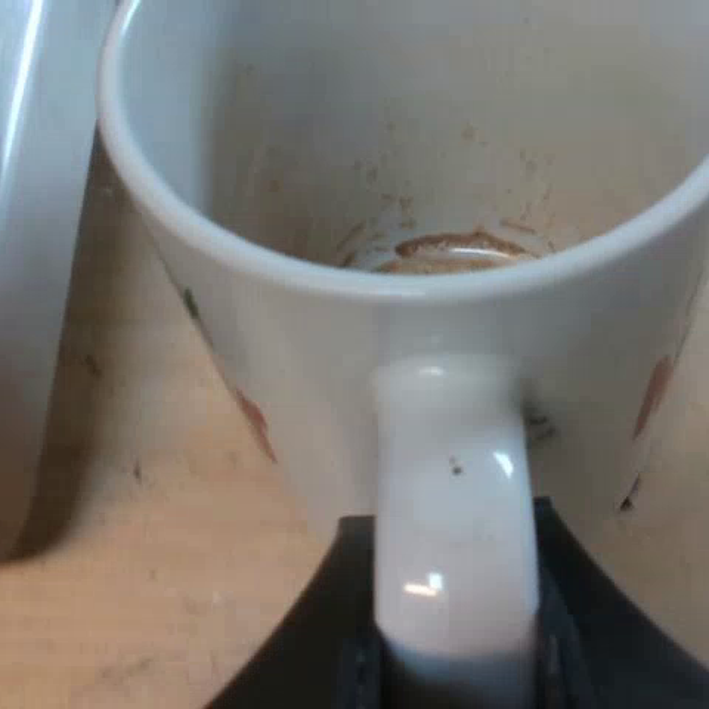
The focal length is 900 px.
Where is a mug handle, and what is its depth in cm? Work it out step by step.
Position in the image: (457, 597)
Edge pixels: (375, 533), (533, 533)
Span in the image = 533 - 375 = 158 px
Actual span: about 1.6 cm
Depth = focal length * actual span / span in the image = 900 * 1.6 / 158 = 9.1 cm
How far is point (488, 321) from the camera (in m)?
0.096
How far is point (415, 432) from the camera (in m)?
0.096
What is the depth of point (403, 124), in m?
0.163
